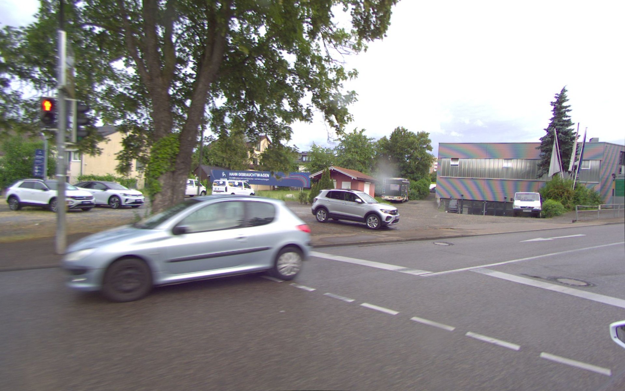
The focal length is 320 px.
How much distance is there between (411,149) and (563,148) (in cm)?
2879

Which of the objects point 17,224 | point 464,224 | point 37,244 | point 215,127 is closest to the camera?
point 37,244

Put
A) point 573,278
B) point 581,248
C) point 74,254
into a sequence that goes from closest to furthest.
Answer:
point 573,278, point 74,254, point 581,248

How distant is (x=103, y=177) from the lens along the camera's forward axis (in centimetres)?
3490

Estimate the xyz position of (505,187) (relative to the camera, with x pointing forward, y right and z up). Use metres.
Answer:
(39.49, 23.52, 1.27)

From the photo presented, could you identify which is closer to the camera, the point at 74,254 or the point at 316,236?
the point at 316,236

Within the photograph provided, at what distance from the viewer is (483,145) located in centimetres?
4043

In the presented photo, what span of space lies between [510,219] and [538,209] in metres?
11.3

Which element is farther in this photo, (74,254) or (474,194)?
(474,194)

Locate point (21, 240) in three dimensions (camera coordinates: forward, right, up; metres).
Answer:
(7.37, -6.75, -0.95)

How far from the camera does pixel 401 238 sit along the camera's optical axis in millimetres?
10854

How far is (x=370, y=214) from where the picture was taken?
1394 cm

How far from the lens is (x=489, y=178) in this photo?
1583 inches

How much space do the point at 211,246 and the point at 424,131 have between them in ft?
207

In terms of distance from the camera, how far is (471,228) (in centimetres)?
1391

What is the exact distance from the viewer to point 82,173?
33.5 m

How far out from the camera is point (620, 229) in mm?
14275

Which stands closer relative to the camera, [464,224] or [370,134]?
[464,224]

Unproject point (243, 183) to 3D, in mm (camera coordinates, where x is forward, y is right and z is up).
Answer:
(32864, -7323, 1405)

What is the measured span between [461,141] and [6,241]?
4366 centimetres

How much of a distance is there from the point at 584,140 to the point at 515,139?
6750 mm

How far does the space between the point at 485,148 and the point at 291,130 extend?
3721 cm

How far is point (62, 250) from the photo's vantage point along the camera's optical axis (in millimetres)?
6796
